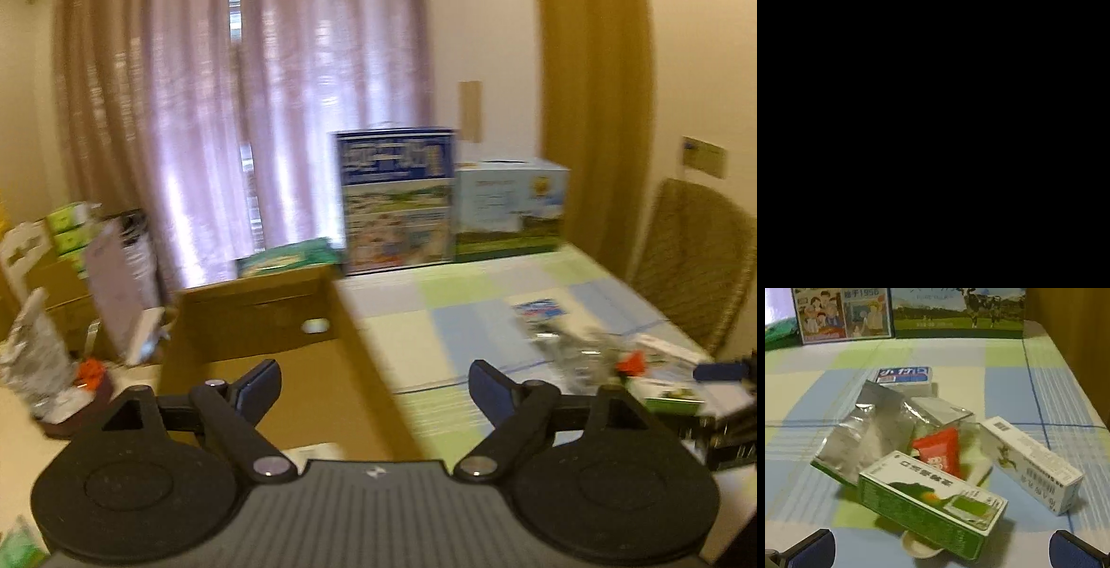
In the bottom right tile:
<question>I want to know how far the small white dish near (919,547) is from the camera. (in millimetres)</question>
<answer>Looks like 249 millimetres.</answer>
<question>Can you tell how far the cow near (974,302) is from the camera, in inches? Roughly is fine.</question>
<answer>It's roughly 25 inches from the lens.</answer>
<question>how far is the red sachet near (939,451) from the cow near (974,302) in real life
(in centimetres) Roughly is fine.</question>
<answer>Approximately 43 centimetres.</answer>
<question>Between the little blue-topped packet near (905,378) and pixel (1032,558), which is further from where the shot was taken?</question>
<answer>The little blue-topped packet near (905,378), by depth.</answer>
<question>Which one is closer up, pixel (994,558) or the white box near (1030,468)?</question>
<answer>The nearer one is pixel (994,558).</answer>
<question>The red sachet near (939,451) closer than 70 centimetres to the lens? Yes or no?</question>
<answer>yes</answer>
